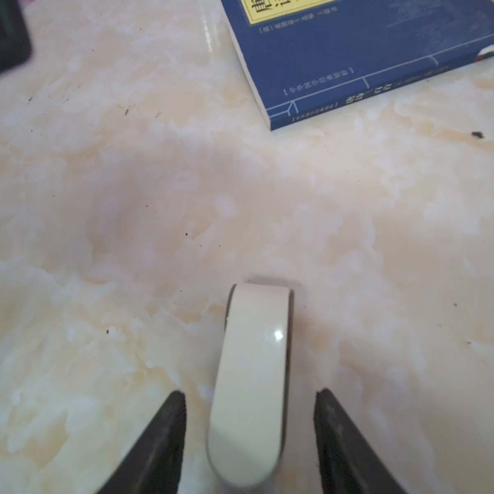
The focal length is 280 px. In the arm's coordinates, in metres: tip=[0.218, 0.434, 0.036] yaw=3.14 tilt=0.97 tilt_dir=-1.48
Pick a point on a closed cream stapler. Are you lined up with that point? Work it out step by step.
Closed cream stapler: pixel (256, 325)
Going straight down, the gripper lands at: (244, 405)
Gap right in the image ≈ 0.005 m
Gap up in the image ≈ 0.024 m
Image right, in the arm's axes = (cos(yaw), sin(yaw)) = (cos(3.14), sin(3.14)) = (-1.000, 0.002)
Image up, in the arm's axes = (-sin(yaw), cos(yaw)) = (-0.002, -1.000)
Move = gap right · image right + gap up · image up = 0.005 · (-1.000, 0.002) + 0.024 · (-0.002, -1.000) = (-0.005, -0.024) m
Goal = tip + move = (0.218, 0.434) + (-0.005, -0.024) = (0.213, 0.410) m
Distance to move = √((-0.005)² + (-0.024)²) = 0.025 m
Lined up (within 0.02 m)? 0.025 ≥ 0.02, so no
